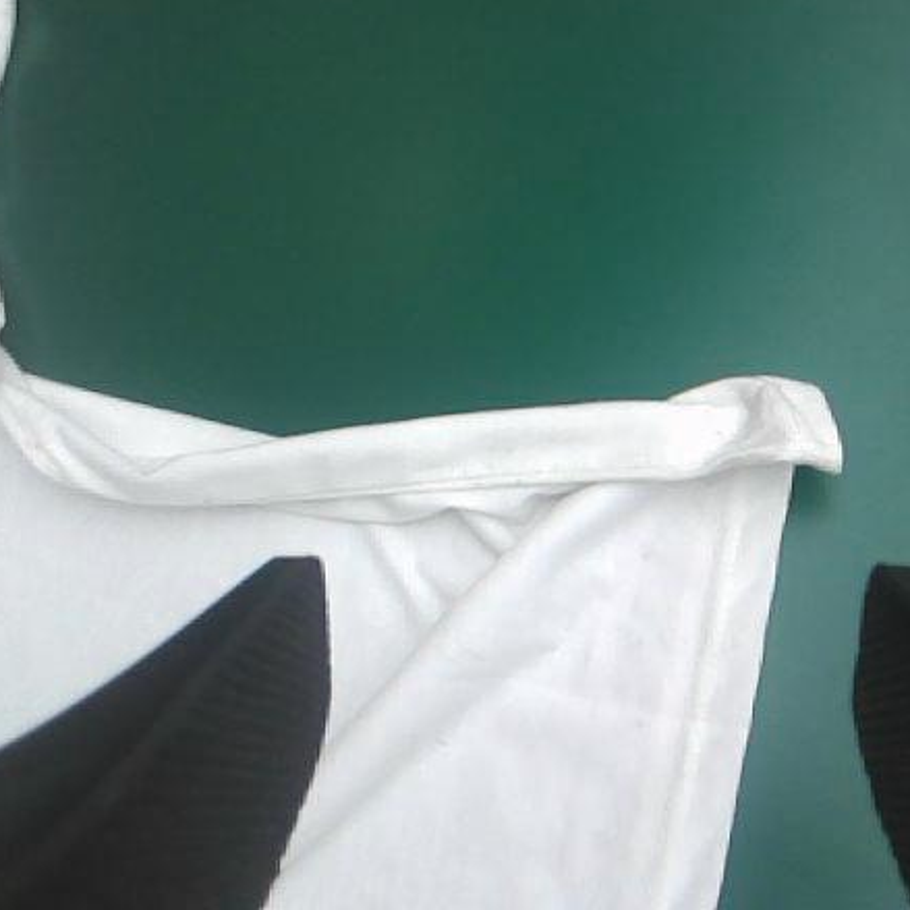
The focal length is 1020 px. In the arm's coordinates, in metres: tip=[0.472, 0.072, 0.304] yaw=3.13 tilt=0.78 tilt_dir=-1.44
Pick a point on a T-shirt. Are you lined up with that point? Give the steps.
T-shirt: at (546, 703)
Going straight down, the gripper lands at: (677, 747)
Offset right in the image ≈ -0.043 m
Offset up in the image ≈ 0.013 m
Image right, in the arm's axes = (cos(yaw), sin(yaw)) = (cos(3.13), sin(3.13)) = (-1.000, 0.012)
Image up, in the arm's axes = (-sin(yaw), cos(yaw)) = (-0.012, -1.000)
Move = offset right × image right + offset up × image up = -0.043 × (-1.000, 0.012) + 0.013 × (-0.012, -1.000) = (0.043, -0.014) m
Target = tip + move = (0.472, 0.072) + (0.043, -0.014) = (0.515, 0.058) m
Length of the move = √(0.043² + (-0.014)²) = 0.045 m
Lined up (within 0.02 m)? 0.045 ≥ 0.02, so no
